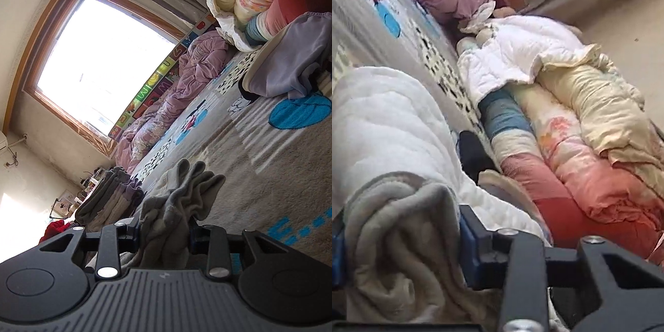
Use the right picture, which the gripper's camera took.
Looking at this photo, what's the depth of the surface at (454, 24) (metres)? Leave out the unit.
1.4
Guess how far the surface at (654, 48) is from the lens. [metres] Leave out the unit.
1.8
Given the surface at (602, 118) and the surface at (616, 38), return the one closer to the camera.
surface at (602, 118)
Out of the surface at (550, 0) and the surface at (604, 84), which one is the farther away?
surface at (550, 0)
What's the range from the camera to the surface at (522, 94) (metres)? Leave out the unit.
1.1
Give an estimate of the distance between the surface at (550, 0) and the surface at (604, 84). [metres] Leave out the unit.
1.1
